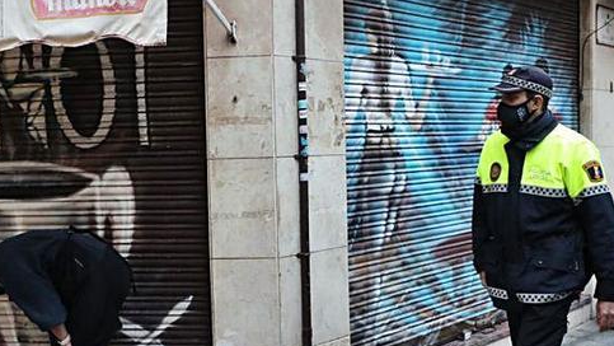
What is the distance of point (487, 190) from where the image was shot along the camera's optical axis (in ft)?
13.3

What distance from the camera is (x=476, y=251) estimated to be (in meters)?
4.13

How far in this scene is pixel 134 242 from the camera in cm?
472

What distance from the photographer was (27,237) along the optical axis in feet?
13.3

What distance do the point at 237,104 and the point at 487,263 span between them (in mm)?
1572

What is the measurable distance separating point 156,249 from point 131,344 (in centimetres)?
59

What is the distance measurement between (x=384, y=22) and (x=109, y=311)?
8.93 feet

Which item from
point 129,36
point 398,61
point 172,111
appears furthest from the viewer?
point 398,61

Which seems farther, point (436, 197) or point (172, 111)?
point (436, 197)

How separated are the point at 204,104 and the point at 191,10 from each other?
529 millimetres

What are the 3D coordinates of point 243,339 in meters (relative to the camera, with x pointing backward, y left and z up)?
(-4.50, 0.36, -0.93)

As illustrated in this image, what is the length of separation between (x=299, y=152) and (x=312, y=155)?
6.3 inches

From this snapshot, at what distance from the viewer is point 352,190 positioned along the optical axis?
536 centimetres

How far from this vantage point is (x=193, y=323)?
469cm

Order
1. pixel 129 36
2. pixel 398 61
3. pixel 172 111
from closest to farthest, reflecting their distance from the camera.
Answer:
pixel 129 36, pixel 172 111, pixel 398 61

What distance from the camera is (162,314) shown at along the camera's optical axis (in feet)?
15.5

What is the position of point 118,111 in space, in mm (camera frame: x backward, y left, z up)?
(-4680, 1092, 353)

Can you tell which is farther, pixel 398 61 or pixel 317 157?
pixel 398 61

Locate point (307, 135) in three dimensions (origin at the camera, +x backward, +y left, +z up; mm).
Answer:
(-4575, 3, 207)

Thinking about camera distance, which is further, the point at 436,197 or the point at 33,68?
the point at 436,197

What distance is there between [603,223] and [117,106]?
8.86 feet

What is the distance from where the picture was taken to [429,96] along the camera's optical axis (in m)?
6.04

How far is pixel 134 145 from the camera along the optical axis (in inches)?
184
